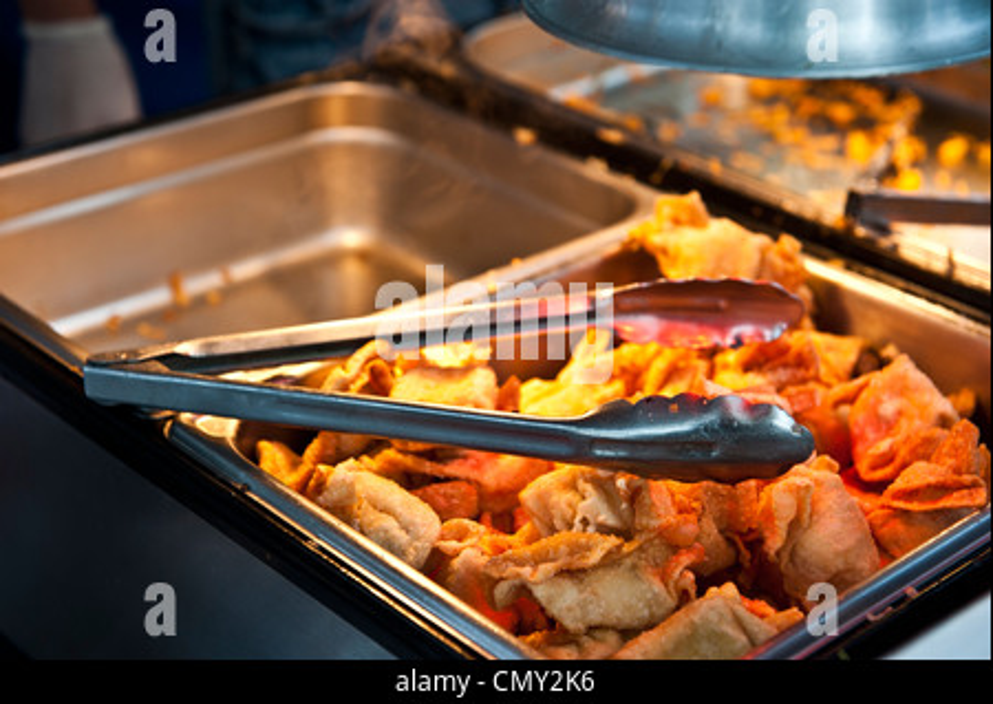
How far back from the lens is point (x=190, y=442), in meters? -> about 0.766 m
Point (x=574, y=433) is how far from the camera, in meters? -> about 0.706 m
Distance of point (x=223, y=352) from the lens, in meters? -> about 0.798 m
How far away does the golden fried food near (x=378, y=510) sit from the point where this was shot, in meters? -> about 0.730 m
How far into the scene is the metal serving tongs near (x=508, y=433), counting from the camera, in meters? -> about 0.709 m
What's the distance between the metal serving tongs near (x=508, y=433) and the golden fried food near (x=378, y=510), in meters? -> about 0.064 m
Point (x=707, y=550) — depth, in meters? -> about 0.718 m
